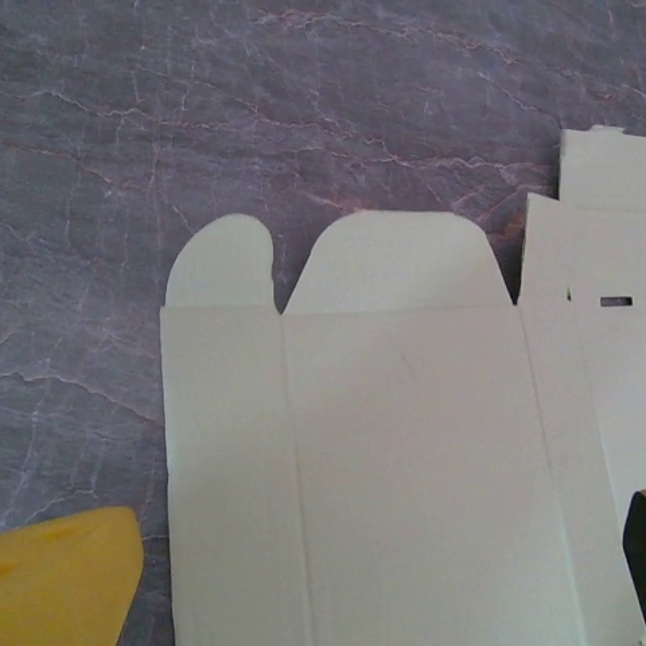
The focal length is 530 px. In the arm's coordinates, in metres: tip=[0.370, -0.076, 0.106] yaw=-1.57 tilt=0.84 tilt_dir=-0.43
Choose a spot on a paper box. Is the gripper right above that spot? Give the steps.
Paper box: at (408, 458)
Spot straight below the gripper: (265, 502)
Offset right in the picture ≈ 0.053 m
Offset up in the picture ≈ 0.016 m
Picture right, in the arm's axes = (cos(yaw), sin(yaw)) = (cos(-1.57), sin(-1.57)) = (0.001, -1.000)
Picture up, in the arm's axes = (-sin(yaw), cos(yaw)) = (1.000, 0.001)
Move = offset right × picture right + offset up × picture up = 0.053 × (0.001, -1.000) + 0.016 × (1.000, 0.001) = (0.016, -0.053) m
Target = tip + move = (0.370, -0.076) + (0.016, -0.053) = (0.386, -0.129) m
Length of the move = √(0.016² + (-0.053)²) = 0.055 m
Lined up (within 0.02 m)? 0.055 ≥ 0.02, so no
